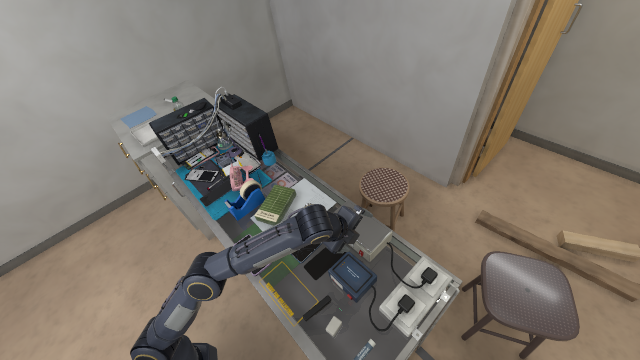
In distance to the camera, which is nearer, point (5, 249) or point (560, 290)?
point (560, 290)

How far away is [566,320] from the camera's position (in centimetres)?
106.1

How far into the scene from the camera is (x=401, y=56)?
1.759 metres

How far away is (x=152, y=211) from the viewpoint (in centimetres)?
235.3

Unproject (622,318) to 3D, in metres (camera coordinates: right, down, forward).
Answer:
(1.610, 0.737, 1.421)

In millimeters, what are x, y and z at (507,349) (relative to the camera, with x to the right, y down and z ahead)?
(978, 884, 1393)

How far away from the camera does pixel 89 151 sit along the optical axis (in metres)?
2.085

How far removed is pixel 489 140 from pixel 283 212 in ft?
5.342

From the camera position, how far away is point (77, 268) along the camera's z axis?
2051mm

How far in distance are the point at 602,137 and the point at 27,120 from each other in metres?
4.018

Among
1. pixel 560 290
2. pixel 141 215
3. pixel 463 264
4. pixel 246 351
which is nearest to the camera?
pixel 560 290

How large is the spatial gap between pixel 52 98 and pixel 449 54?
2560 mm

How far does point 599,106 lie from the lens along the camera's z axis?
1876mm

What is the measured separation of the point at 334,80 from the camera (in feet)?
7.884

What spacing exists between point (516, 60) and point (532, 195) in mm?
1084

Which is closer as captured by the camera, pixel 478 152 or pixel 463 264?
pixel 463 264

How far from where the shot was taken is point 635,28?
1.563 metres

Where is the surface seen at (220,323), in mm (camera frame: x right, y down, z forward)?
(-616, 888, 1653)

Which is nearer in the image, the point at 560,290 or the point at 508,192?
the point at 560,290

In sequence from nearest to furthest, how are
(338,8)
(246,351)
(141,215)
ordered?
(246,351)
(338,8)
(141,215)

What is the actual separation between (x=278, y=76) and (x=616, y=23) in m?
2.599

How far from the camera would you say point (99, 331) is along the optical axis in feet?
5.613

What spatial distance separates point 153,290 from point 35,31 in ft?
5.800
